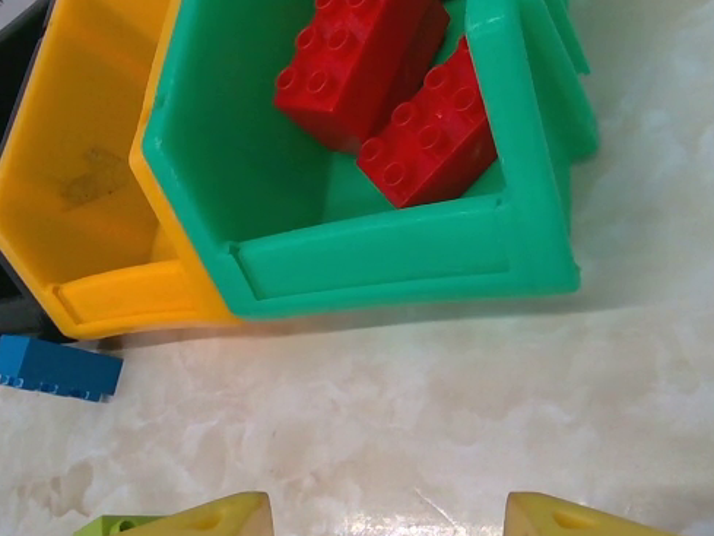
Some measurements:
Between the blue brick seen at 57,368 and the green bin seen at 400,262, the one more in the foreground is the green bin.
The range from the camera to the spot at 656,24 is 7 inches.
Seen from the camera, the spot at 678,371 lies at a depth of 6 inches.
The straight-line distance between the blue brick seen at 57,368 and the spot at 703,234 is 11 inches.
